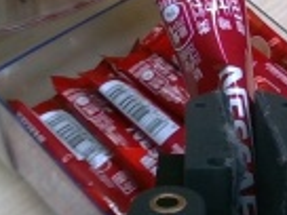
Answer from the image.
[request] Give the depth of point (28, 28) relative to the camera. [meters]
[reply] 0.169 m.
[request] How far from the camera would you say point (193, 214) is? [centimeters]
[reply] 6.6 cm.
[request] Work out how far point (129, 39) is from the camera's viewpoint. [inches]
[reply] 9.0 in.
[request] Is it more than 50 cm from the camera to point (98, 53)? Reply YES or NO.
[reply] NO.
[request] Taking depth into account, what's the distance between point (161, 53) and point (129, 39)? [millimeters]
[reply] 27 mm.
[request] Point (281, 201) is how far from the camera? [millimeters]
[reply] 73 mm.
